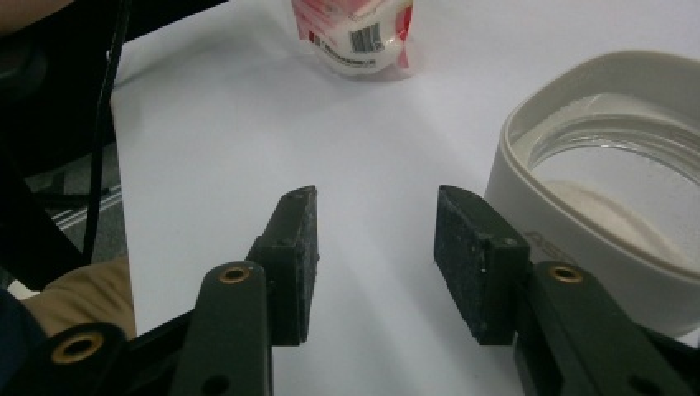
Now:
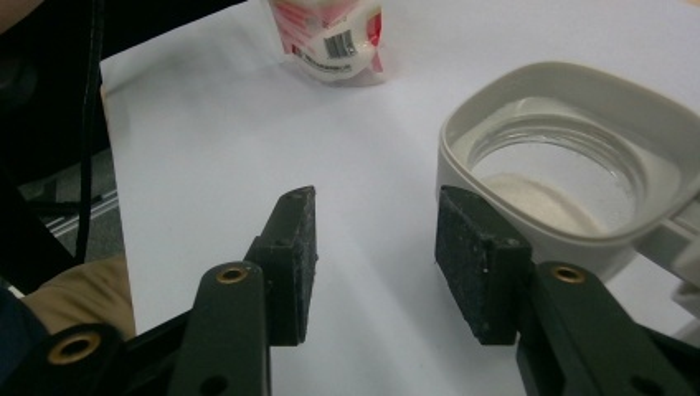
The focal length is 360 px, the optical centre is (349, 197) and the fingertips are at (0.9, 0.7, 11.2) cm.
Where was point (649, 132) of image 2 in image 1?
out of view
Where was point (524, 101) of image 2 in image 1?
[594, 98]
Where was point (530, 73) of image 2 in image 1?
[606, 64]
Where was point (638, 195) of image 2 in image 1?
out of view
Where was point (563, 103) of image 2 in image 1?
[642, 101]
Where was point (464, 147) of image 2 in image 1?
[525, 148]
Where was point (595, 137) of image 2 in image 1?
[679, 142]
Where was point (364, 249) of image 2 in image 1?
[379, 249]
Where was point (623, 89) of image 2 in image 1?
out of view
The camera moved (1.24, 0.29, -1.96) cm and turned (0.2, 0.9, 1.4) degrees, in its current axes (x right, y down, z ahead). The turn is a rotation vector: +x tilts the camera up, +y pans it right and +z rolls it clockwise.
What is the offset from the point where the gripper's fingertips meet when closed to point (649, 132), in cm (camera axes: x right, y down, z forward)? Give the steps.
Match in image 1: out of view, so can't triangulate
Depth ≈ 12.7 cm
Right of the camera = (x - centre x) × depth / focal length = (649 - 349) × 12.7 / 360 = 10.6 cm
Down from the camera = (y - centre y) × depth / focal length = (132 - 197) × 12.7 / 360 = -2.3 cm
Offset = (right, down, depth) - fingertips = (10.6, -2.3, 12.7) - (0.9, 0.7, 11.2) = (9.7, -3.0, 1.5) cm
Between the fingers? no
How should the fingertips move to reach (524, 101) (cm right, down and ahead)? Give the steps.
Match in image 1: (594, 98)
Lens distortion: small
With the camera's turn undone = (594, 98) rotated by (-0.2, -0.9, -1.4) degrees = (583, 95)
Parallax in x = 583 - 524 = 59 px
Pixels from centre = 583 - 349 = 234 px
Depth = (focal length × move right - pixels from centre × move ahead) / parallax = (360 × 1.24 - 234 × (-1.96)) / 59 = (446.4 - (-458.64)) / 59 = 905.04 / 59 = 15.3 cm
Right of the camera = (x - centre x) × depth / focal length = (524 - 349) × 15.3 / 360 = 7.4 cm
Down from the camera = (y - centre y) × depth / focal length = (101 - 197) × 15.3 / 360 = -4.1 cm
Offset = (right, down, depth) - fingertips = (7.4, -4.1, 15.3) - (0.9, 0.7, 11.2) = (6.5, -4.8, 4.1) cm
Between the fingers? no
